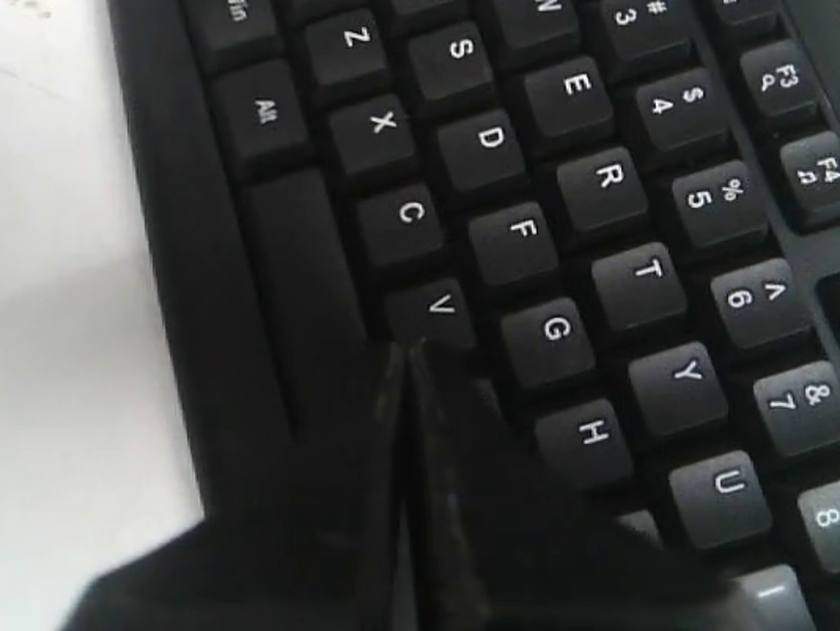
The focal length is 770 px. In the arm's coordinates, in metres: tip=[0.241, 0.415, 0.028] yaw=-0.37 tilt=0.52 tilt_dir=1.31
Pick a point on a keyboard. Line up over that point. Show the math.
Keyboard: at (559, 128)
Where the gripper would land: (408, 427)
Error right in the image ≈ 0.028 m
Error up in the image ≈ 0.056 m
Image right, in the arm's axes = (cos(yaw), sin(yaw)) = (cos(-0.37), sin(-0.37)) = (0.932, -0.362)
Image up, in the arm's axes = (-sin(yaw), cos(yaw)) = (0.362, 0.932)
Move = error right * image right + error up * image up = 0.028 * (0.932, -0.362) + 0.056 * (0.362, 0.932) = (0.046, 0.042) m
Goal = tip + move = (0.241, 0.415) + (0.046, 0.042) = (0.287, 0.457) m
Length of the move = sqrt(0.046^2 + 0.042^2) = 0.062 m
Lined up already (within 0.02 m)? 0.062 >= 0.02, so no
